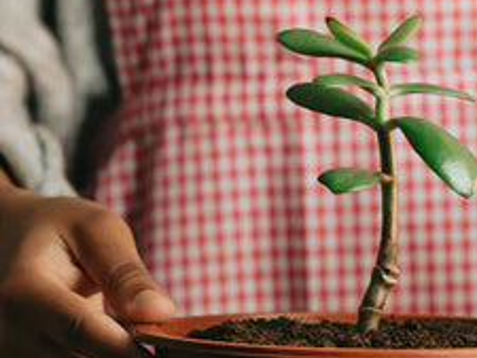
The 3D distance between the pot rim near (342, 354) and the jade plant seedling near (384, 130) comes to 11.9cm.
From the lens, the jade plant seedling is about 97.2cm away.
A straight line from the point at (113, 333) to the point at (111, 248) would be 6.8cm long.
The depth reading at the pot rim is 90.1cm.
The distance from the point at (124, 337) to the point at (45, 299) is 7.8cm.
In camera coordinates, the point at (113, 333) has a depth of 100.4cm.
